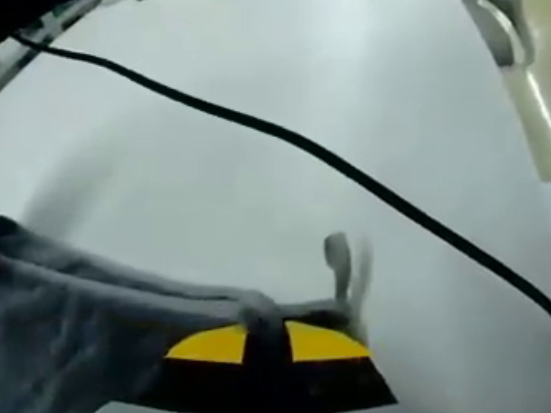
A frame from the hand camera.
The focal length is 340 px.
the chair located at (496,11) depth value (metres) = 0.726
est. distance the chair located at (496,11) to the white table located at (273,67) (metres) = 0.902
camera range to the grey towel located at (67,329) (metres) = 0.168
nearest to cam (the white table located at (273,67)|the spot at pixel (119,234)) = spot at pixel (119,234)
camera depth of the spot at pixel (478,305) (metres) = 0.140
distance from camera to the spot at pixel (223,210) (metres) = 0.220
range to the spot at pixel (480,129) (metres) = 0.203
